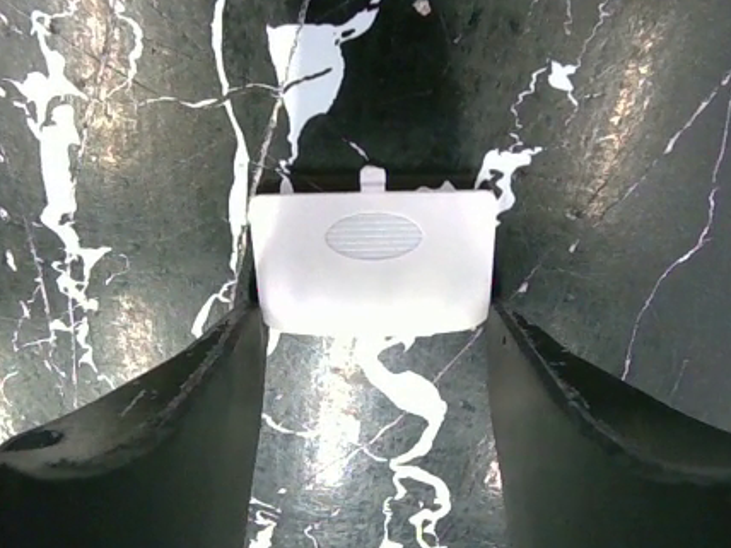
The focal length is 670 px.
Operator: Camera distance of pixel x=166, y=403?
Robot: about 9.0 centimeters
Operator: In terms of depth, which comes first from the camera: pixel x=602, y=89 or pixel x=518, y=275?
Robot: pixel x=602, y=89
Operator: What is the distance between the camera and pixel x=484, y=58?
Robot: about 11.6 centimeters
